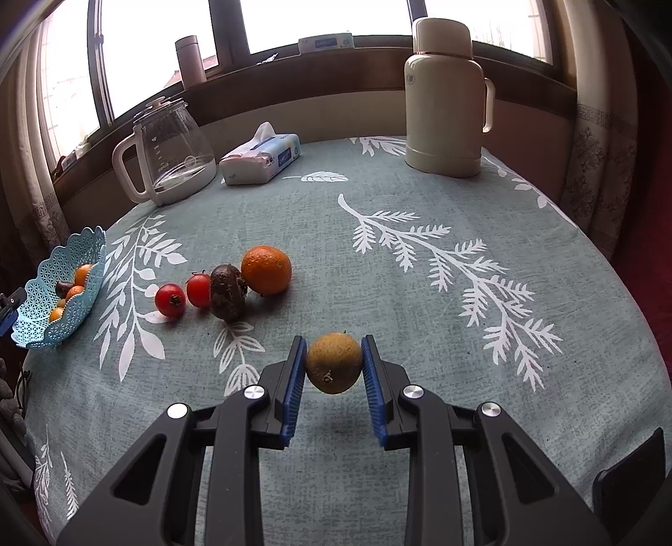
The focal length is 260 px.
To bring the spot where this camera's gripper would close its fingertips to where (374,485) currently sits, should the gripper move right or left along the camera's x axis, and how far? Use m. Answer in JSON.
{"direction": "right", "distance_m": 0.018}

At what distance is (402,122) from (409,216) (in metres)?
0.43

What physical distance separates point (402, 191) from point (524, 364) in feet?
0.77

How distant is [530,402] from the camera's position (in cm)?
10.5

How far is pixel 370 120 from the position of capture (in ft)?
1.75

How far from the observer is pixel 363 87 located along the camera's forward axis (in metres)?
0.48

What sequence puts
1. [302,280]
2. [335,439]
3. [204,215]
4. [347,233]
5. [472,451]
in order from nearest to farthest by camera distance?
[472,451] < [335,439] < [302,280] < [347,233] < [204,215]

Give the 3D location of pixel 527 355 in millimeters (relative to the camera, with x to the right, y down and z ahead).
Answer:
(125, 51, 127)

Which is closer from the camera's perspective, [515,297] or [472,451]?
[472,451]

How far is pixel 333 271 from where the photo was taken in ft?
0.68

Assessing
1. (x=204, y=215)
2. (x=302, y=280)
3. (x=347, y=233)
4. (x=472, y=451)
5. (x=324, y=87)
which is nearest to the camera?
(x=472, y=451)

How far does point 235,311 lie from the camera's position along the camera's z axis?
179 millimetres

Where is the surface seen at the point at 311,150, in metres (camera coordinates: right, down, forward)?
(-0.044, -0.249, 0.466)

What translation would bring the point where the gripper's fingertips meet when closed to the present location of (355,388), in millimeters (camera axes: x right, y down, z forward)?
(11, 27, 7)

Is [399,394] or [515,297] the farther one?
[515,297]

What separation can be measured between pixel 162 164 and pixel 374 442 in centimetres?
53.2

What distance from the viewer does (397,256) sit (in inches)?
8.28

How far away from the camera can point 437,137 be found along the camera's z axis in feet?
1.00

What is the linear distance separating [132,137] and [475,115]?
56.3 centimetres

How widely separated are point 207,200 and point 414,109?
0.34 m

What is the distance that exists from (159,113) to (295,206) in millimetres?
340

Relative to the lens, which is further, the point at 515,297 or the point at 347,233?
the point at 347,233

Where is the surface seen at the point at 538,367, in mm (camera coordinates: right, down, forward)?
(130, 58, 119)

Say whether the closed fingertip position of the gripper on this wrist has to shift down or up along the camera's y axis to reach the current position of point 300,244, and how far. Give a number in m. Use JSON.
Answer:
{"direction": "up", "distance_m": 0.067}

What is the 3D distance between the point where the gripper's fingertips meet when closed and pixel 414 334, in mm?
57

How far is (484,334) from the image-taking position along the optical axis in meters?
0.15

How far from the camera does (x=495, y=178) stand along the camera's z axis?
0.31 m
